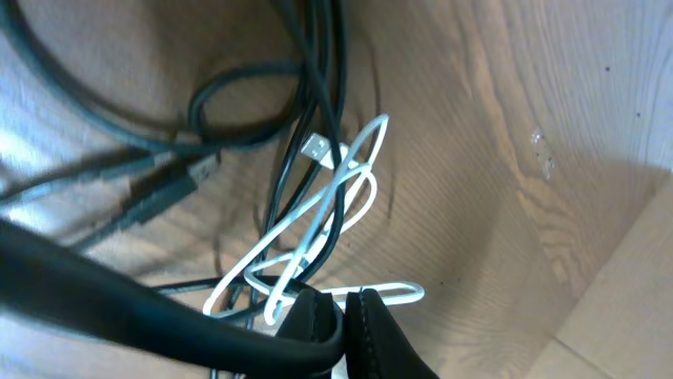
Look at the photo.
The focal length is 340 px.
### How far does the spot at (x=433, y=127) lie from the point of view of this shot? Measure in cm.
Estimated at 22.7cm.

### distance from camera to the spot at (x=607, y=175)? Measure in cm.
Roughly 46.7cm.

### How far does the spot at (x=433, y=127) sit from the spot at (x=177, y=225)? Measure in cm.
Approximately 16.5cm.

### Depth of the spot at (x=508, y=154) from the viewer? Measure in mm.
The depth is 294mm.

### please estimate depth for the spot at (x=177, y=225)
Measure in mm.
Approximately 156mm.

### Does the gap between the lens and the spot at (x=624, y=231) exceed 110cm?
no

